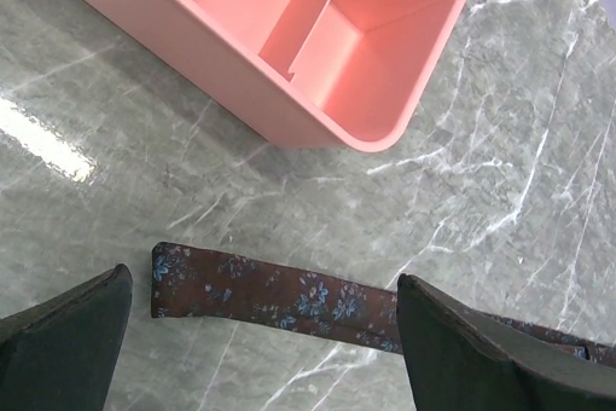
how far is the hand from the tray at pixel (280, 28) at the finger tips Approximately 190 millimetres
